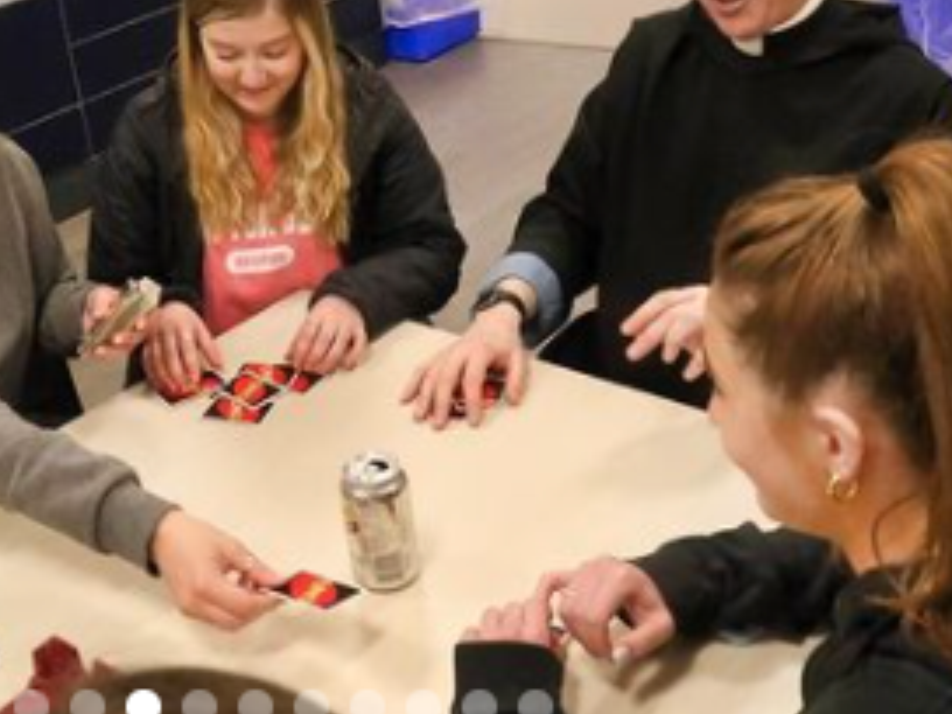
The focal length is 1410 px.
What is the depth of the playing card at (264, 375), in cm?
185.5
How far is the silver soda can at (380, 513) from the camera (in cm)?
136.4
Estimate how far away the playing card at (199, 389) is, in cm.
185.1
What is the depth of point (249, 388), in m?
1.815
